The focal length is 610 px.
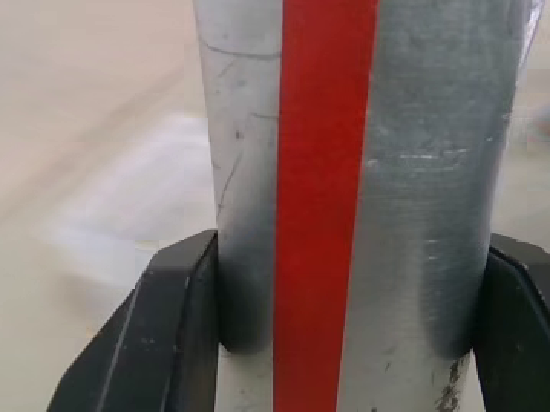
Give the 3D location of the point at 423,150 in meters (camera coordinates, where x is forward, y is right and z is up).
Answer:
(0.070, 0.017, 0.006)

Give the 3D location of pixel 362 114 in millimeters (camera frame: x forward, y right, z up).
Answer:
(67, 10, 10)

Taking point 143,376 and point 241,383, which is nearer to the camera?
point 143,376

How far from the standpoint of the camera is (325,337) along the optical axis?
80 millimetres

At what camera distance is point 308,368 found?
0.274ft

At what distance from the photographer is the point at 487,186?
0.077 meters

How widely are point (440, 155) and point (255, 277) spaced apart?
1.15 inches

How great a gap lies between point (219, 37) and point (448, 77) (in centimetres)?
2.7

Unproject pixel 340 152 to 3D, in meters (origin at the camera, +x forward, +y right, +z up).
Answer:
(0.069, 0.008, 0.006)

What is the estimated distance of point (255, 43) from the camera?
6.9 cm

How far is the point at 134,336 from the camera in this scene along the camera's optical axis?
0.231 feet

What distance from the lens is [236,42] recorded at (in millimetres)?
71

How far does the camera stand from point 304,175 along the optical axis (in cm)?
7.1

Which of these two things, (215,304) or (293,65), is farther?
(215,304)

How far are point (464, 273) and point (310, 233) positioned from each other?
24 mm

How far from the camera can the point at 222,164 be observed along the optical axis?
79mm

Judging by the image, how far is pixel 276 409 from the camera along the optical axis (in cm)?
8.9

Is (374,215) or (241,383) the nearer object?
(374,215)
